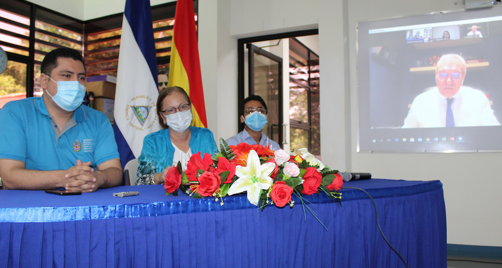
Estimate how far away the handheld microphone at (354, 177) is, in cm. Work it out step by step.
Edge pixels: (342, 177), (370, 173)
Physical size across the line of sight: about 14.7 cm
Apparent size = sqrt((370 - 342)^2 + (177 - 173)^2) = 28 px
Focal length: about 330 px
Distance from the camera = focal length * physical size / apparent size = 330 * 14.7 / 28 = 173.2 cm
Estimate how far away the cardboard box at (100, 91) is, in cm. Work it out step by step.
Edge pixels: (85, 86), (115, 90)
Physical size across the line of sight: about 35.5 cm
Apparent size = sqrt((115 - 85)^2 + (90 - 86)^2) = 30 px
Distance from the camera = focal length * physical size / apparent size = 330 * 35.5 / 30 = 390.5 cm
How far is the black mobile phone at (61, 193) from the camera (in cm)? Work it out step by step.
Edge pixels: (45, 192), (81, 192)
Physical size across the line of sight: about 12.1 cm
Apparent size = 81 - 45 = 36 px
Distance from the camera = focal length * physical size / apparent size = 330 * 12.1 / 36 = 110.9 cm
